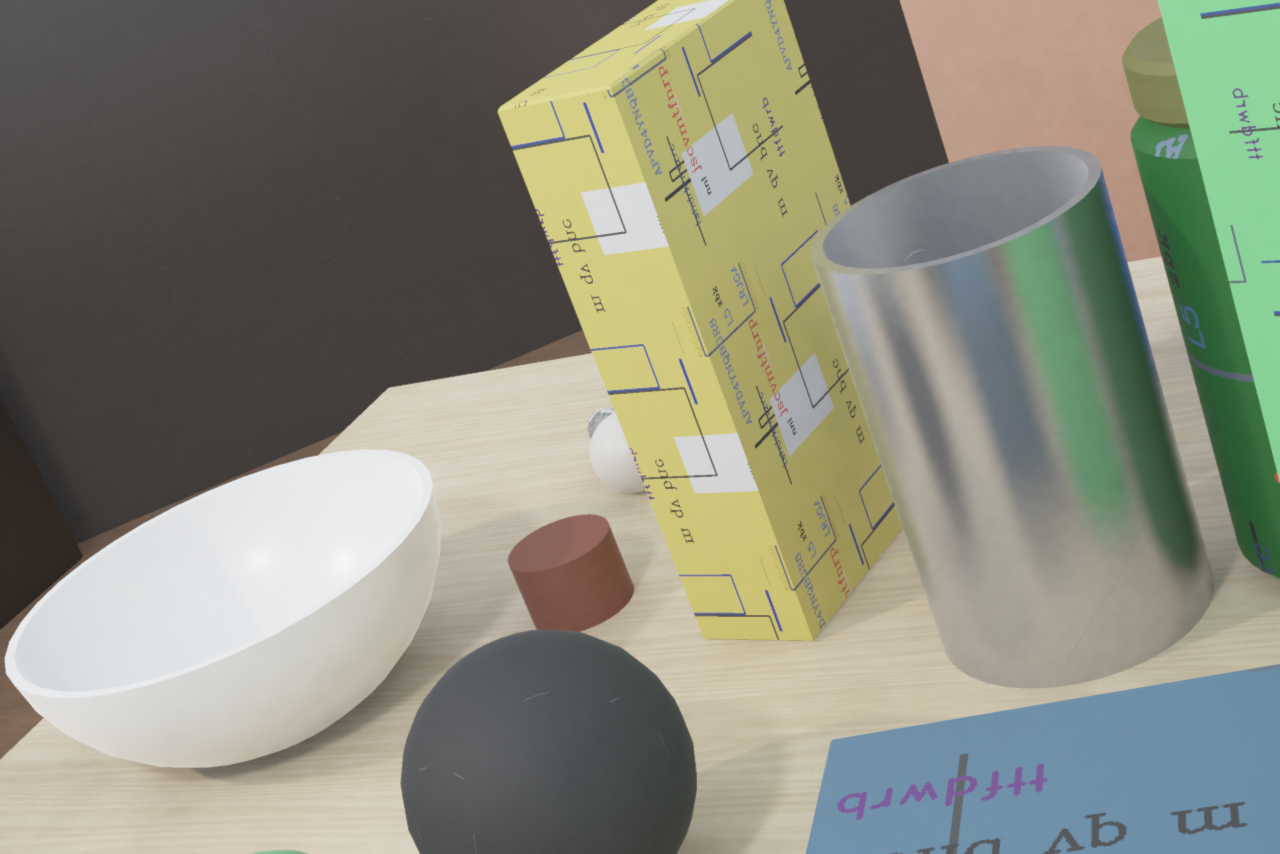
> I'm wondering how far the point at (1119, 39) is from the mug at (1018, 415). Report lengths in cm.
approx 152.0cm
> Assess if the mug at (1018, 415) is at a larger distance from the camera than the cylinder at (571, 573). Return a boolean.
false
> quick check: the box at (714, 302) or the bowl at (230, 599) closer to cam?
That would be the box.
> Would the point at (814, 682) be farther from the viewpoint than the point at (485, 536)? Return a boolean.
false
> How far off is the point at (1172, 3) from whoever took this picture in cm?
It's 33.3cm away.
